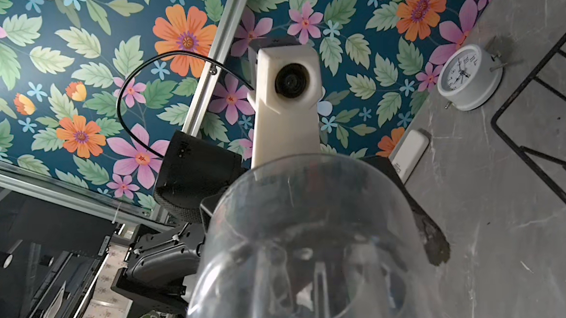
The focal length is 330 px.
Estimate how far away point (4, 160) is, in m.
0.68
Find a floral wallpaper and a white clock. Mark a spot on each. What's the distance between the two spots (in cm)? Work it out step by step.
Floral wallpaper: pixel (10, 0), depth ≈ 54.9 cm
White clock: pixel (470, 75), depth ≈ 48.8 cm
Offset across the image ≈ 75.8 cm
Depth offset = 54.9 − 48.8 = 6.1 cm
Distance = √(offset across the image² + depth offset²) = √(75.8² + 6.1²) = 76.0 cm
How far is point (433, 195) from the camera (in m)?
0.53
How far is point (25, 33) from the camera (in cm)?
57.4
